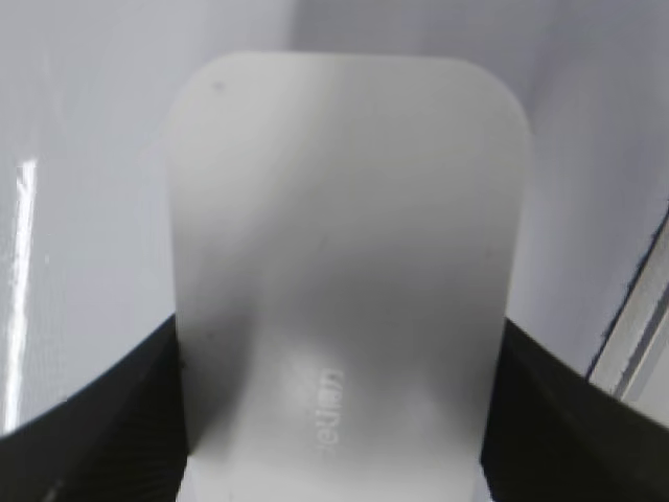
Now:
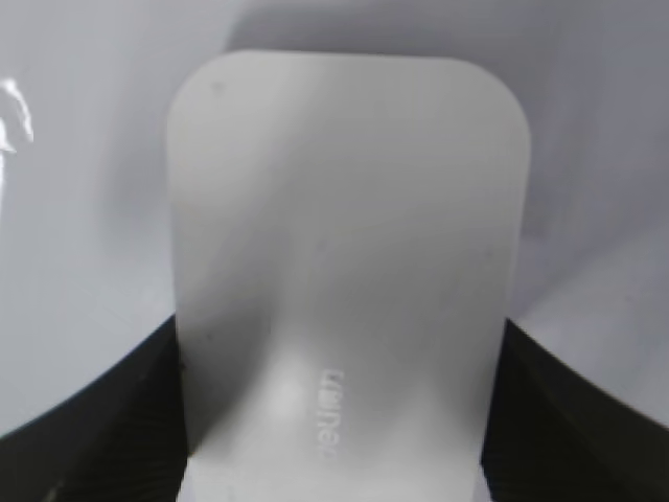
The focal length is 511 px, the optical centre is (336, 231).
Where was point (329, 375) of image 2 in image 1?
moved
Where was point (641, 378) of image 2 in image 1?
[530, 270]
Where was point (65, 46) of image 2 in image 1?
[75, 63]
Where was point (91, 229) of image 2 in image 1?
[100, 199]
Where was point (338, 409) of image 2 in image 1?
moved
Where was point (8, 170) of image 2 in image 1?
[39, 160]
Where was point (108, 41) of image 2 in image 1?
[104, 56]
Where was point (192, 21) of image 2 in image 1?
[160, 35]
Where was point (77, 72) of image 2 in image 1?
[84, 81]
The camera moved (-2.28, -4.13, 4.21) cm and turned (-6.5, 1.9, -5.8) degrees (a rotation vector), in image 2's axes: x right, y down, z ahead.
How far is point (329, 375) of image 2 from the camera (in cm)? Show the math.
Match in image 1: it moved, so can't triangulate
Estimated depth ≈ 10.4 cm
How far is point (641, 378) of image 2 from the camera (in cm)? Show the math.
Match in image 1: (530, 270)
Lens distortion: small
Without the rotation = (530, 270) rotated by (6.5, -1.9, 5.8) degrees = (508, 230)
Disparity in y = 230 - 378 = -148 px
Pixels from centre = 230 - 231 = -1 px
Depth = (focal length * move down - pixels from centre * move ahead) / disparity = (511 * (-4.13) - (-1) * 4.21) / (-148) = (-2110.43 - (-4.21)) / (-148) = -2106.22 / (-148) = 14.2 cm
